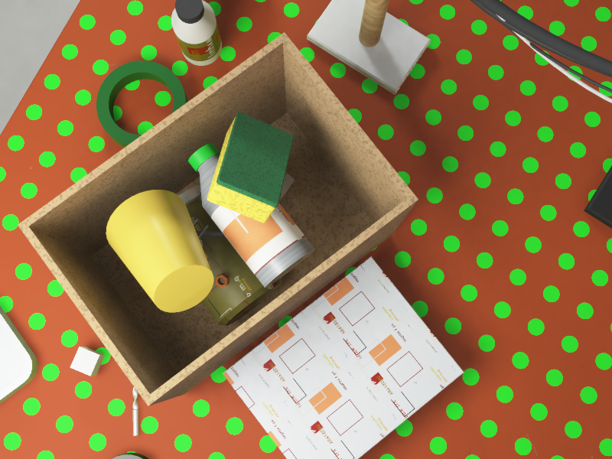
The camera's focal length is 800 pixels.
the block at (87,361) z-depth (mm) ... 891
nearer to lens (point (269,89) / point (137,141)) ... point (137,141)
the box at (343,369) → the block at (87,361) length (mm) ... 285
